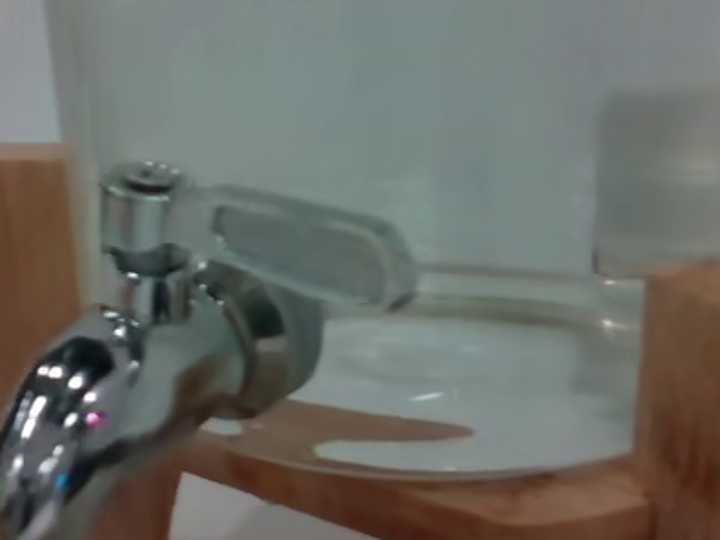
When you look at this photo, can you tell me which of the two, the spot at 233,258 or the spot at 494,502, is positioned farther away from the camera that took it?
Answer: the spot at 494,502
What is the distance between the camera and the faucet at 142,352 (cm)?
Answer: approximately 16.7cm
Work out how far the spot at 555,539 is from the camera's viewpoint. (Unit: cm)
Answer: approximately 18.9cm
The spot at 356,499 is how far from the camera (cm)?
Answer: approximately 20.1cm
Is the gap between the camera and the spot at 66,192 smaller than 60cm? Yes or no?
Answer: yes
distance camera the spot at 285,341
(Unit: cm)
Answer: approximately 18.8cm
